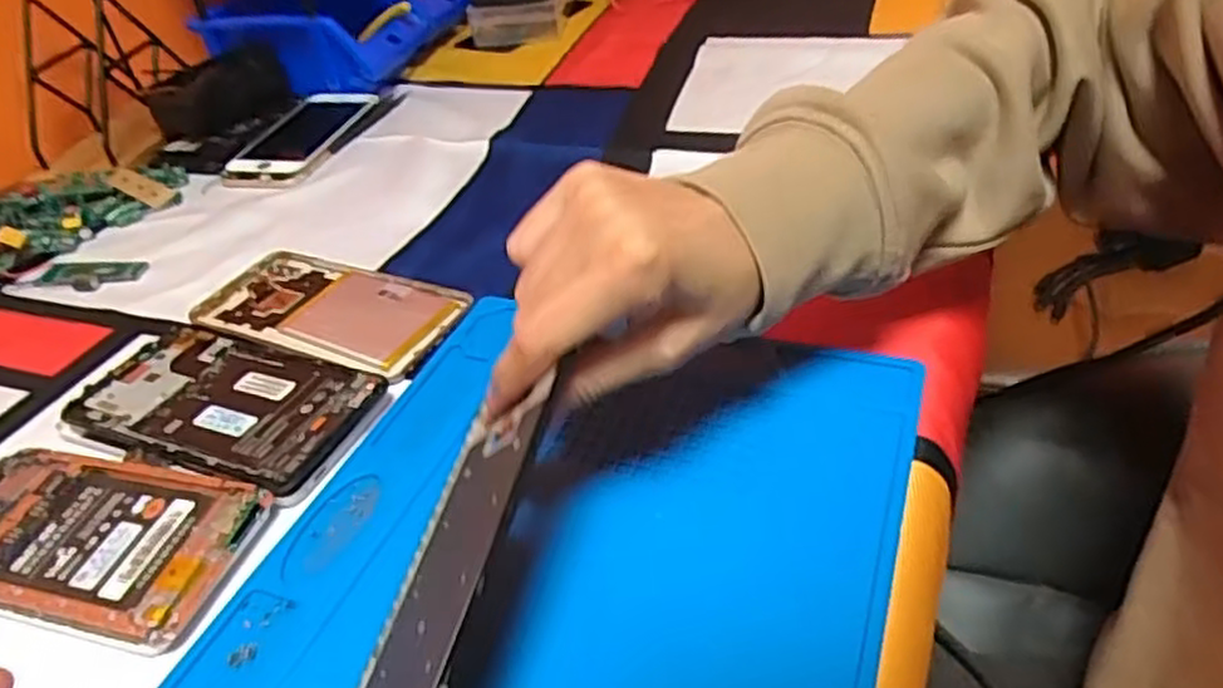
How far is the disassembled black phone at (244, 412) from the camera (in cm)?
39.3
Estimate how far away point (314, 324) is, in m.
0.45
